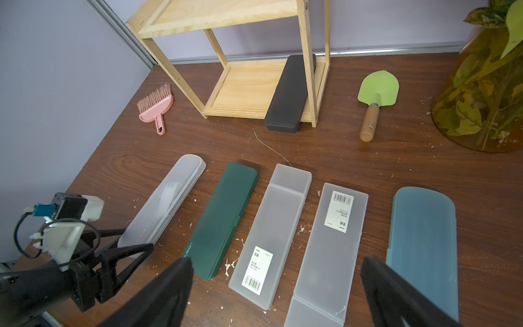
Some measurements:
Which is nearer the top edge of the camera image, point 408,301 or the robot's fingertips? The robot's fingertips.
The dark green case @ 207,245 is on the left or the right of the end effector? Left.
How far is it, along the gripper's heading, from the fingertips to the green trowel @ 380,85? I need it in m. 0.361 m.
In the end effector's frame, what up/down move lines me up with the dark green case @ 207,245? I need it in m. Down 0.185 m.
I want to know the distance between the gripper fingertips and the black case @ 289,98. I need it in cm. 36.2 cm.
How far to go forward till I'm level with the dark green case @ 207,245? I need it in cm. 17.3 cm.
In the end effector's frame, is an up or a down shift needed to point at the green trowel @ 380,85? Up.
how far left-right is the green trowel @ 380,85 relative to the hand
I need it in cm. Right 23.3 cm.
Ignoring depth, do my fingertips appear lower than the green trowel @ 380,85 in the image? Yes.
